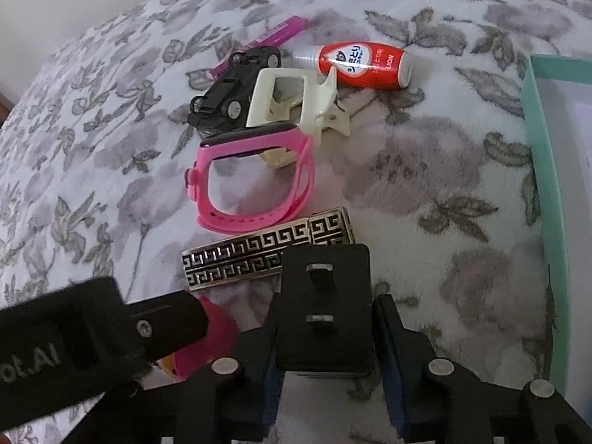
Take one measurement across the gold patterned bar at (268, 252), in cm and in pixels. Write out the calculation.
True span ≈ 1.9 cm
Edges: (262, 230), (274, 274)
Apparent span = √((274 - 262)² + (274 - 230)²) = 46 px
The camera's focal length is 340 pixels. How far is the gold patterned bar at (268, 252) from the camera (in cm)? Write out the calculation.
Distance = focal length × true span / apparent span = 340 × 1.9 / 46 = 14.0 cm
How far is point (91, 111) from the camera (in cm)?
28.4
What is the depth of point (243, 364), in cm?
7.7
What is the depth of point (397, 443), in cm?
10.9
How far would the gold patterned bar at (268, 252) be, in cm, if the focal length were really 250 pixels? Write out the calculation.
Distance = focal length × true span / apparent span = 250 × 1.9 / 46 = 10.3 cm
